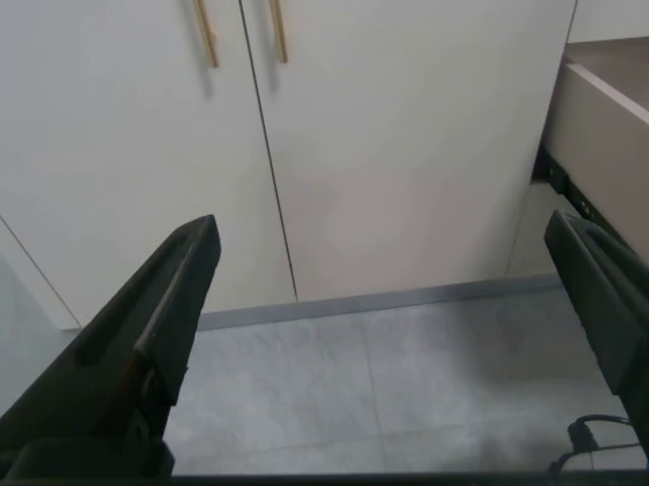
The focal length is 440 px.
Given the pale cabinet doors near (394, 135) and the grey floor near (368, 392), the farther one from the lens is the grey floor.
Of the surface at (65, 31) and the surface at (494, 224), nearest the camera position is the surface at (65, 31).
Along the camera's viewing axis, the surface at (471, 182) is 27.6 inches out.
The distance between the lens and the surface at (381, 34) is 21.3 inches.
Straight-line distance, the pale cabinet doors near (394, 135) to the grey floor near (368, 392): 19.3 inches.
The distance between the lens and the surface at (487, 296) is 38.0 inches.
